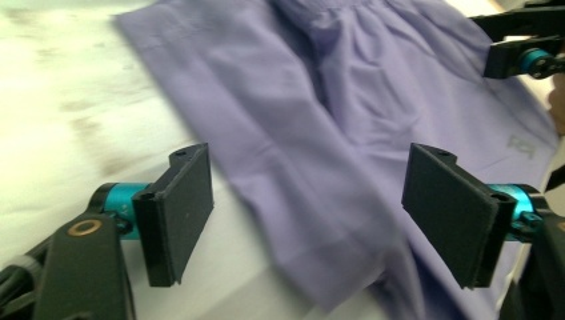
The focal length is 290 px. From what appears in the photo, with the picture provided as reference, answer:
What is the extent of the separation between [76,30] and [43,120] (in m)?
0.044

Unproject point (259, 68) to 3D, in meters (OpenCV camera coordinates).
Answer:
(-0.010, -0.038, 0.122)

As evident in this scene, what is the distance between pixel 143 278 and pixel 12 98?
7.3 cm

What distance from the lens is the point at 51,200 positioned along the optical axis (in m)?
0.085

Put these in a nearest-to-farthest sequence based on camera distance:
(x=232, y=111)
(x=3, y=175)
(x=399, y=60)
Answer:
(x=3, y=175) → (x=232, y=111) → (x=399, y=60)

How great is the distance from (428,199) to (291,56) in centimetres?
7.2

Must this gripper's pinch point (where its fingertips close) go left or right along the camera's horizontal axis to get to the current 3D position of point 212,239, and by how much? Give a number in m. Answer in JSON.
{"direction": "left", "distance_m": 0.034}

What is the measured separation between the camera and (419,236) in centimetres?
10.0

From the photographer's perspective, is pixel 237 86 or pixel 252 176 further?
pixel 237 86

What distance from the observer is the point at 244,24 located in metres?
0.127

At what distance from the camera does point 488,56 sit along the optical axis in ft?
0.681

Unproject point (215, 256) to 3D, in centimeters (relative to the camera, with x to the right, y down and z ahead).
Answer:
(-2.3, 3.2, 9.7)

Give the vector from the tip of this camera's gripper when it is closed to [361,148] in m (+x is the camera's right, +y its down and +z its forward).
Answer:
(0.023, -0.007, 0.008)

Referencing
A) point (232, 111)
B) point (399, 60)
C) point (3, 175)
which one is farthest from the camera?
point (399, 60)

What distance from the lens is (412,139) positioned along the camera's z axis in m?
0.138

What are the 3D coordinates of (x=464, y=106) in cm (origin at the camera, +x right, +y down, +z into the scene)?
(12.3, -3.7, 19.5)

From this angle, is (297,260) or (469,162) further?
(469,162)

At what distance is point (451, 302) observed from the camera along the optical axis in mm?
100

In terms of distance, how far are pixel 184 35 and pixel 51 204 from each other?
0.081 meters

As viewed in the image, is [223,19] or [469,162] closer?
[223,19]

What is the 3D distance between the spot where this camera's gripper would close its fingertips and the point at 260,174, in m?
0.023

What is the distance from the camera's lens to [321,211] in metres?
0.091

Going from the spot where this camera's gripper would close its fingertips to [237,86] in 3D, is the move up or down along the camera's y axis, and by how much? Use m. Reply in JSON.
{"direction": "up", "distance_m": 0.032}

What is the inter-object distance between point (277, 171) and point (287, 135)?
13mm

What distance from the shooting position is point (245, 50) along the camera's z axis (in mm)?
124

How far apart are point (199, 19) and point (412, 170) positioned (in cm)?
10.8

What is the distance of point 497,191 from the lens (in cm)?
6.6
